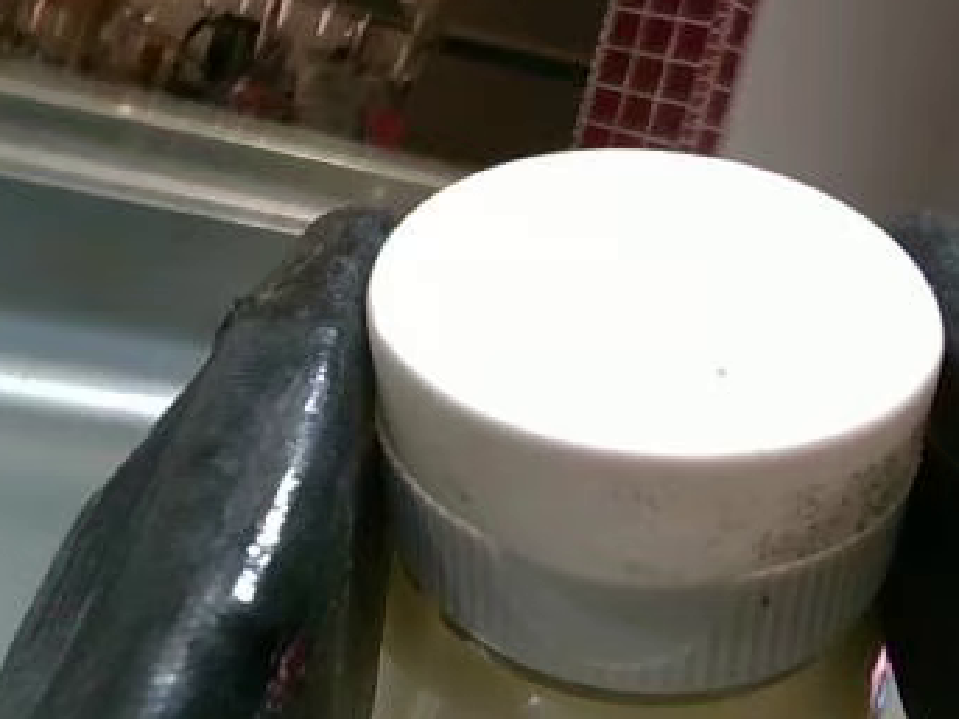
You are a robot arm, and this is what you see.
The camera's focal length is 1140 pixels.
Can you estimate how wide the bottle cap actually is?
A. 2 cm B. 3 cm
B.
